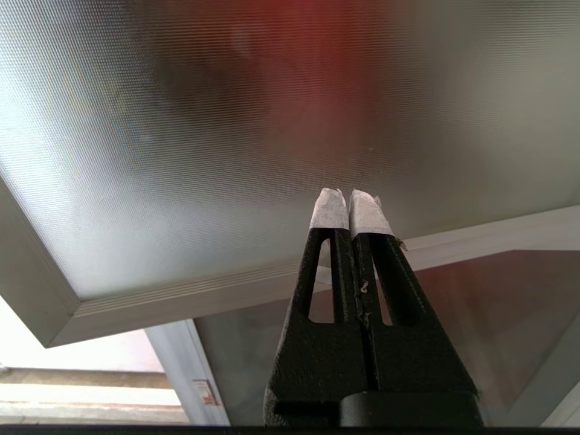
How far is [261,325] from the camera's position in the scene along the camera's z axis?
524mm

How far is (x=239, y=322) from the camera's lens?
52.6 centimetres

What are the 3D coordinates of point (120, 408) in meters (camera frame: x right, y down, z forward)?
(-0.484, 0.549, 1.144)

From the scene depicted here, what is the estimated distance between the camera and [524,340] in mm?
507

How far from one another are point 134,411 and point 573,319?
1.138 meters

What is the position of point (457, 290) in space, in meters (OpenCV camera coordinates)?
(0.199, 0.087, 0.451)

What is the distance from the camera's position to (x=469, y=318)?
19.10 inches

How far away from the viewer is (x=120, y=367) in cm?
106.5

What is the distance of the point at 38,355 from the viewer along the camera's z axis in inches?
41.58

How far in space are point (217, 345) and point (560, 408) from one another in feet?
1.872

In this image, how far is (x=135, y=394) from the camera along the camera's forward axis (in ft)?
3.576

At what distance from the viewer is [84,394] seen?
1110 millimetres

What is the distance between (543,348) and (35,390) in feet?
4.085

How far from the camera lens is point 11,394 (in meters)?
1.143

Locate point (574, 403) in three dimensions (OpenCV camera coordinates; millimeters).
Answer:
(461, 302, 597)
